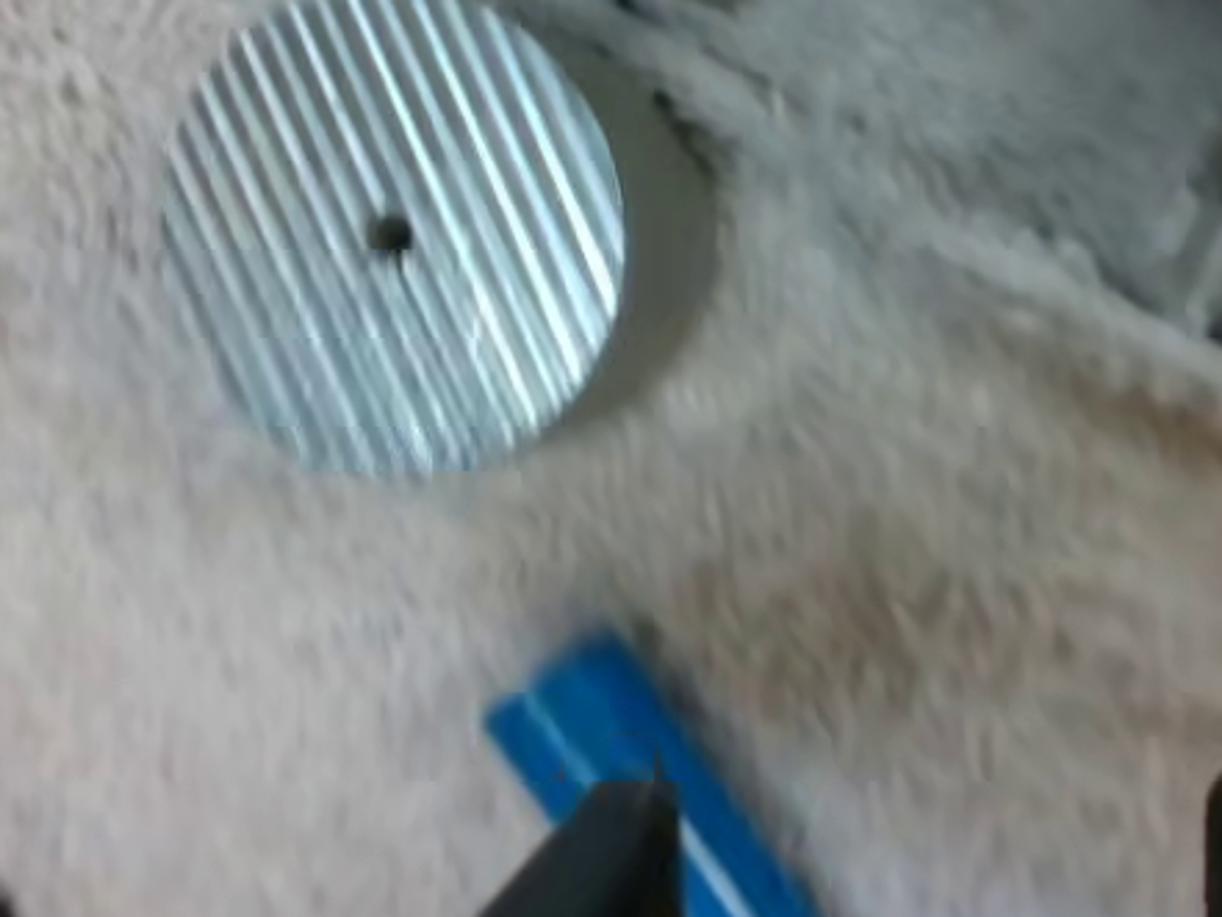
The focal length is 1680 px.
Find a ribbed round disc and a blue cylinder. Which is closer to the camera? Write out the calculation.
Ribbed round disc: pixel (397, 245), depth ≈ 16.6 cm
Blue cylinder: pixel (588, 721), depth ≈ 18.7 cm
Comparison: 16.6 < 18.7
Answer: ribbed round disc
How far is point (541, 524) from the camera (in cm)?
19.7
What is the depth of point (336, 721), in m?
0.205
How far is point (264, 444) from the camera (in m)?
0.201
